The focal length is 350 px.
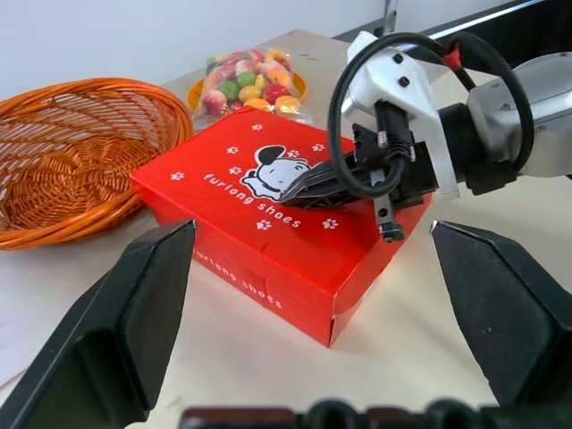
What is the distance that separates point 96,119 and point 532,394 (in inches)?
17.95

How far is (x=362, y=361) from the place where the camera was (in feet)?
0.774

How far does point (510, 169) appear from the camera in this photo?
0.650 feet

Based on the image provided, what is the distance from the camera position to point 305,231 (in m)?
0.231

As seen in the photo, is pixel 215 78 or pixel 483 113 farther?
pixel 215 78

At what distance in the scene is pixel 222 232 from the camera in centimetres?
23.5

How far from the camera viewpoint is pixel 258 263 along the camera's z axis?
0.228 metres

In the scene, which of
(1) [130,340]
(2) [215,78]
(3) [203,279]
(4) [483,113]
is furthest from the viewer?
(2) [215,78]

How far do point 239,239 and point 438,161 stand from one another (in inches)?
4.98

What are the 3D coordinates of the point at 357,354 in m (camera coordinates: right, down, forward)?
(0.049, 0.095, 0.240)

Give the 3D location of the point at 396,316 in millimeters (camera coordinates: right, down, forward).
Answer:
(80, 75, 258)

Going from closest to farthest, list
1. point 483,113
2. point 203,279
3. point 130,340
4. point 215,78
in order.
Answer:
point 130,340 < point 483,113 < point 203,279 < point 215,78

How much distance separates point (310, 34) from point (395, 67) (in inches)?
26.71

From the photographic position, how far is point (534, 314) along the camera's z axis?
0.206 feet

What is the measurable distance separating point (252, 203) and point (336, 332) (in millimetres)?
106

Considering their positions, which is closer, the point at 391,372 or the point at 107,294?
the point at 107,294

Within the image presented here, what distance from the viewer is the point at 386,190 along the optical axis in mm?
166

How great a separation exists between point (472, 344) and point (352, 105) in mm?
129

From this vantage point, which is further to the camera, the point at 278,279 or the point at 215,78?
the point at 215,78

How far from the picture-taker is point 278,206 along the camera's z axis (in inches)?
9.83

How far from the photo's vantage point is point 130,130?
43.0cm

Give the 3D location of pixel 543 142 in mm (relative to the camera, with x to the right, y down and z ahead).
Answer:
(135, -38, 184)
